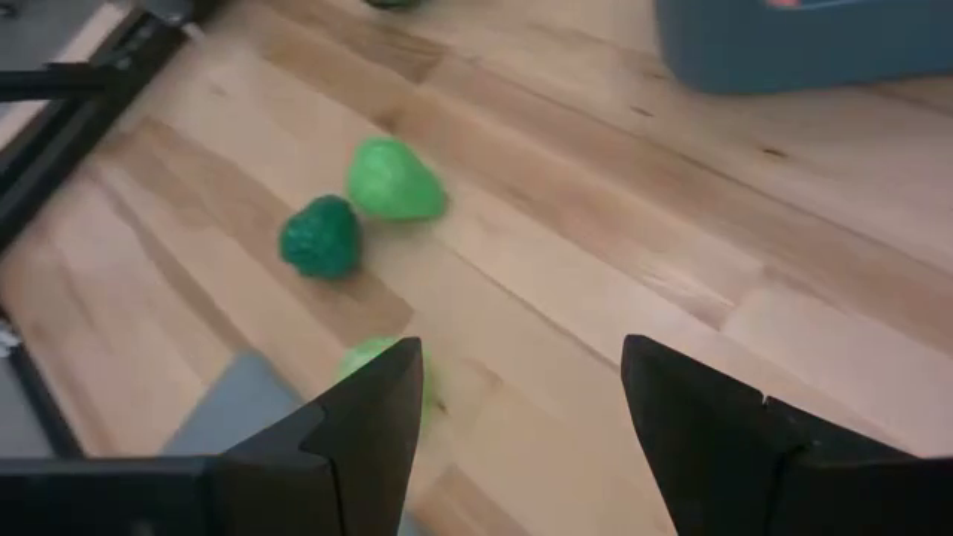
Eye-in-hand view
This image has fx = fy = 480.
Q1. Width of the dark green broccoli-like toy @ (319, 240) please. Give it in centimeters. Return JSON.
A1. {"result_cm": 4.8}

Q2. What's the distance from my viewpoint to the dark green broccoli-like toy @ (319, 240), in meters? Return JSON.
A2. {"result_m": 0.296}

